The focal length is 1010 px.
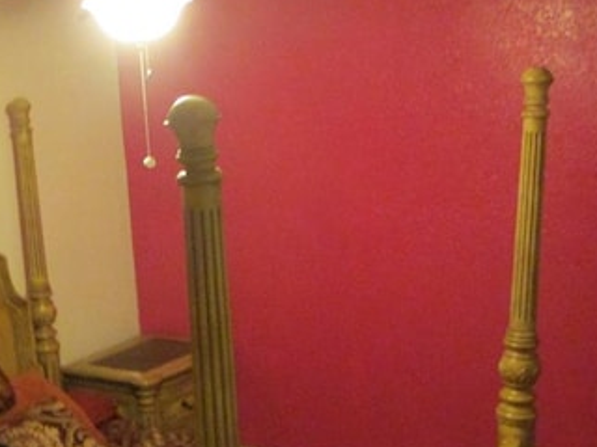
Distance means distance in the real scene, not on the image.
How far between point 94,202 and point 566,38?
6.76ft

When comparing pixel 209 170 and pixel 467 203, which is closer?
pixel 209 170

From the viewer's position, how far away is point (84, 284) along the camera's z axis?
4418 millimetres

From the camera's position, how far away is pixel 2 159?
3992mm

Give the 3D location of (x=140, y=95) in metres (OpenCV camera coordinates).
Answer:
(-0.71, -0.57, 4.55)

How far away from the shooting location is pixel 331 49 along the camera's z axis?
4099 mm

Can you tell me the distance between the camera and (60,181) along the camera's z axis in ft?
14.0

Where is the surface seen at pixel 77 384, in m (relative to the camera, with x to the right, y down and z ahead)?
(-0.94, 0.68, 4.19)

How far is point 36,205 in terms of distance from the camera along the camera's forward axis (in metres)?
3.96

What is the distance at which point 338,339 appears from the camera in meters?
4.28

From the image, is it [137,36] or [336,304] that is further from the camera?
[336,304]

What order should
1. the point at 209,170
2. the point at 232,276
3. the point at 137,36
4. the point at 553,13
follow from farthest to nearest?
the point at 232,276 → the point at 553,13 → the point at 137,36 → the point at 209,170

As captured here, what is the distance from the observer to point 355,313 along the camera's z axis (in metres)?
4.23

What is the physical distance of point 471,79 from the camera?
12.7 feet

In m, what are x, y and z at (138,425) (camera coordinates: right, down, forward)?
(-0.63, 0.81, 3.93)

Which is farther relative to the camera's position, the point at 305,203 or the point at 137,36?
the point at 305,203

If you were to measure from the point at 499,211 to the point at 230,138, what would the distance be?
1.19m

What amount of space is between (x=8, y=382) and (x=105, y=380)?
70 cm

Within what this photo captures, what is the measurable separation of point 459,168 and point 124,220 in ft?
5.23

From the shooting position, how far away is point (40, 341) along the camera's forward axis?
397 centimetres

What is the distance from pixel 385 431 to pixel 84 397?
127cm

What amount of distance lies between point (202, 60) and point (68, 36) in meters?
0.58

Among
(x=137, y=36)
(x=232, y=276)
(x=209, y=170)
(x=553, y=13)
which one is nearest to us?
(x=209, y=170)
